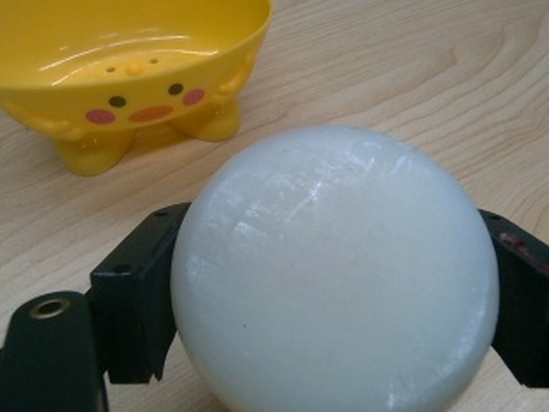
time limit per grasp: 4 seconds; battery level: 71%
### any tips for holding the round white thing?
grip it gently but evenly from both sides, since its smooth surface could slip.

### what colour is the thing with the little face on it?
mostly yellow

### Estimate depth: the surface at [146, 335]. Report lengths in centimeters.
6.8

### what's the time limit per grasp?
4 seconds

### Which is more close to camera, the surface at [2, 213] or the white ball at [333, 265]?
white ball at [333, 265]

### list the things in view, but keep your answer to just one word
bowl

